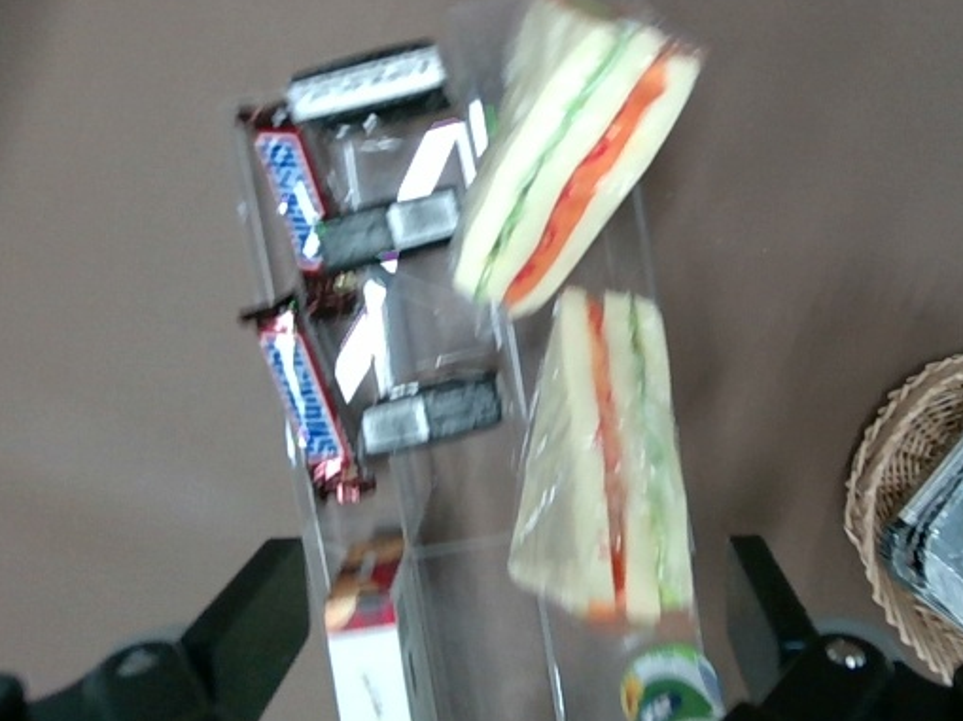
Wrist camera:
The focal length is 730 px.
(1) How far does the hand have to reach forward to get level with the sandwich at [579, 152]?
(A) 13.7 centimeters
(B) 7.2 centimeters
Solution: (A) 13.7 centimeters
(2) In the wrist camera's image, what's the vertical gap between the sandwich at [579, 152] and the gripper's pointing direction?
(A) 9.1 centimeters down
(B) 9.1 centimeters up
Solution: (B) 9.1 centimeters up
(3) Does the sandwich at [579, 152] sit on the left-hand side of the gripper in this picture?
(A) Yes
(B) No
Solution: (B) No
